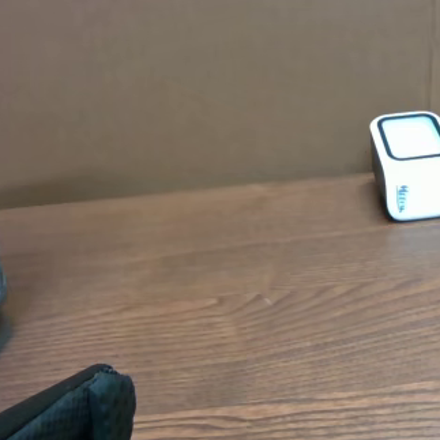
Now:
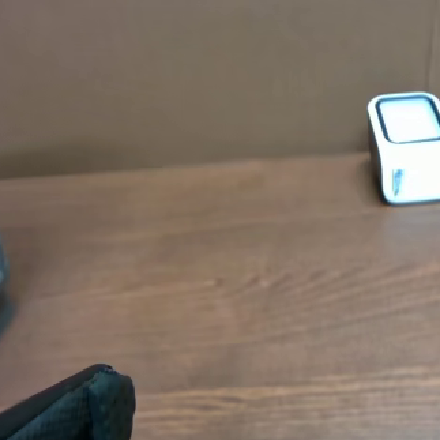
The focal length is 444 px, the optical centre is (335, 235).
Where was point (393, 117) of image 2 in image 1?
[395, 135]
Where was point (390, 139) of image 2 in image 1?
[393, 156]
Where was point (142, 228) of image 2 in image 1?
[144, 250]
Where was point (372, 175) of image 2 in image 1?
[377, 193]
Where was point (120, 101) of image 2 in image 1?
[125, 128]
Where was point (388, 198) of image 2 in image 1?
[394, 215]
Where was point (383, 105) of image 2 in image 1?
[385, 124]
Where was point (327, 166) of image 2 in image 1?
[331, 187]
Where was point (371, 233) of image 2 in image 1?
[376, 249]
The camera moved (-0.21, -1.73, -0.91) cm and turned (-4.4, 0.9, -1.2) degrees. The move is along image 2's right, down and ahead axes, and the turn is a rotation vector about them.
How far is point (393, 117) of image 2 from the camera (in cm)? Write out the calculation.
In image 1: (395, 135)
Lens distortion: small
Without the rotation = (395, 135) rotated by (4.4, -0.9, 1.2) degrees = (392, 100)
Shift in y = 100 - 117 = -17 px
Pixels from centre = 100 - 235 = -135 px
Depth = (focal length * move down - pixels from centre * move ahead) / shift = (444 * (-1.73) - (-135) * (-0.91)) / (-17) = (-768.12 - 122.85) / (-17) = -890.97 / (-17) = 52.4 cm
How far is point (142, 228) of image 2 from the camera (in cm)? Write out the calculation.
In image 1: (144, 250)
Lens distortion: small
Without the rotation = (144, 250) rotated by (4.4, -0.9, 1.2) degrees = (136, 212)
Shift in y = 212 - 228 = -16 px
Pixels from centre = 212 - 235 = -23 px
Depth = (focal length * move down - pixels from centre * move ahead) / shift = (444 * (-1.73) - (-23) * (-0.91)) / (-16) = (-768.12 - 20.93) / (-16) = -789.05 / (-16) = 49.3 cm
